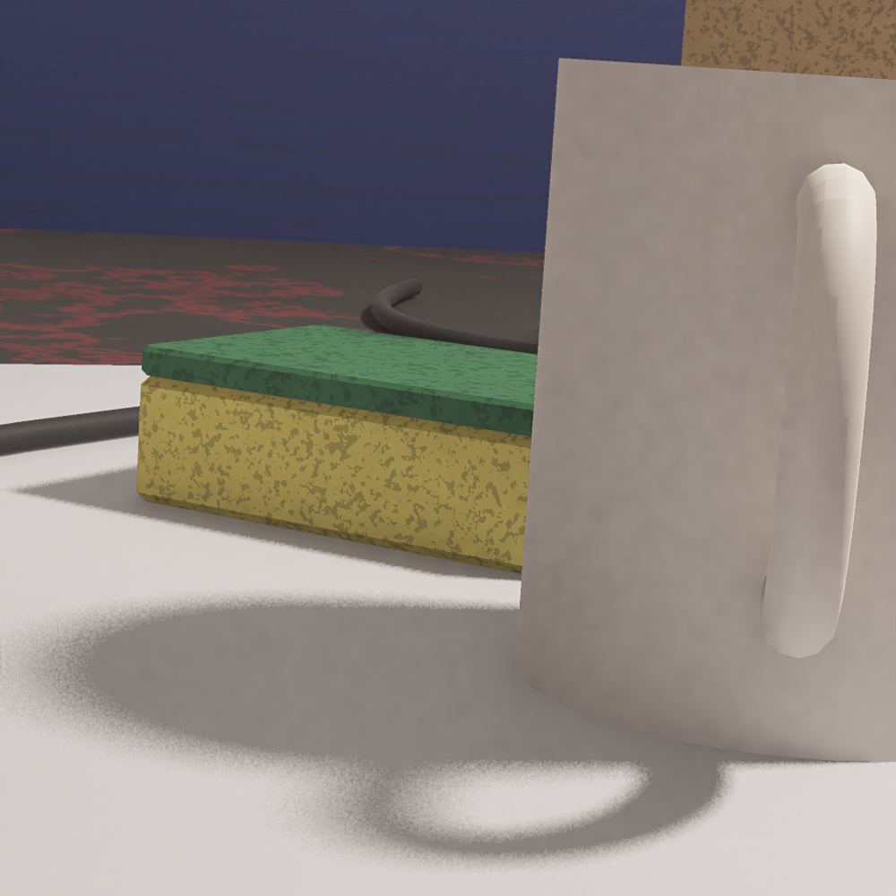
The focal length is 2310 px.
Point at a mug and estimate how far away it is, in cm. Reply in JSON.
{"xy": [705, 410], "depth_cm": 31.9}
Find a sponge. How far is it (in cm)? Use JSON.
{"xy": [345, 437], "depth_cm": 44.1}
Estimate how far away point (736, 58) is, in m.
0.482
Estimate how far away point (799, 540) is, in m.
0.283
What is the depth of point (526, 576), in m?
0.355
